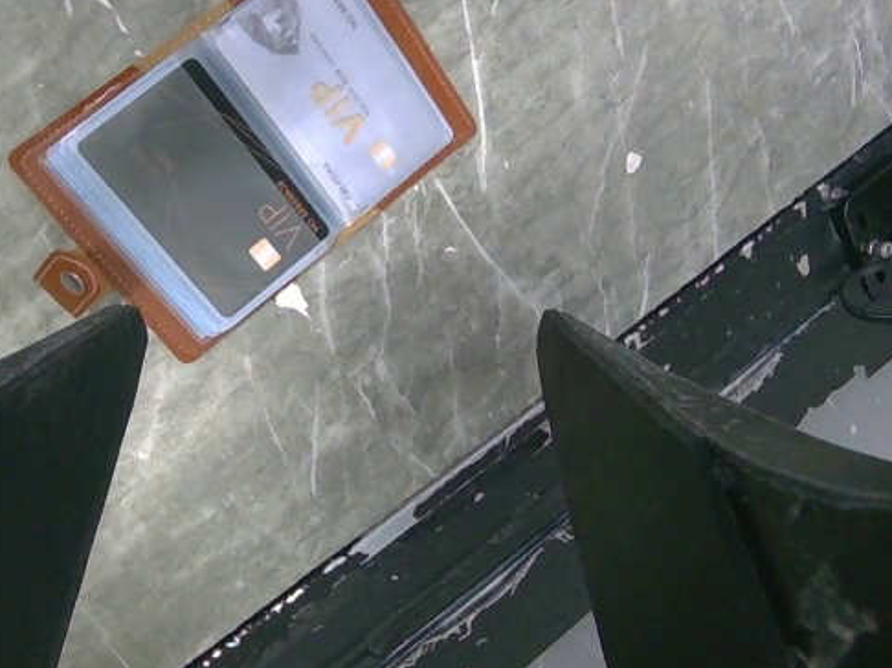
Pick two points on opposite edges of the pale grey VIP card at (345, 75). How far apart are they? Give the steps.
Real size ≈ 5.8 cm
Edge pixels: (278, 126), (392, 41)
Size in the image = sqrt((392 - 278)^2 + (126 - 41)^2) = 142 px
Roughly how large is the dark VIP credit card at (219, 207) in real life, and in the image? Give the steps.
Real size ≈ 8.5 cm
Edge pixels: (134, 100), (276, 278)
Size in the image = sqrt((276 - 134)^2 + (278 - 100)^2) = 228 px
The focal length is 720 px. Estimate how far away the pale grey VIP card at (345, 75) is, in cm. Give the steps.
Depth = focal length * real size / size in the image = 720 * 5.8 / 142 = 29.4 cm
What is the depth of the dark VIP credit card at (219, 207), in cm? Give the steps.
Depth = focal length * real size / size in the image = 720 * 8.5 / 228 = 26.8 cm
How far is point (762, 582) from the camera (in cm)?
6.5
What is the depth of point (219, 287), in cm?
27.7
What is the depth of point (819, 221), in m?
0.39
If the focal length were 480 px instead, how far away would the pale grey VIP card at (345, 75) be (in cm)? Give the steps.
Depth = focal length * real size / size in the image = 480 * 5.8 / 142 = 19.6 cm
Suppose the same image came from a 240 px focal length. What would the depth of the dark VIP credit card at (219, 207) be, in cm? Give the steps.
Depth = focal length * real size / size in the image = 240 * 8.5 / 228 = 8.9 cm
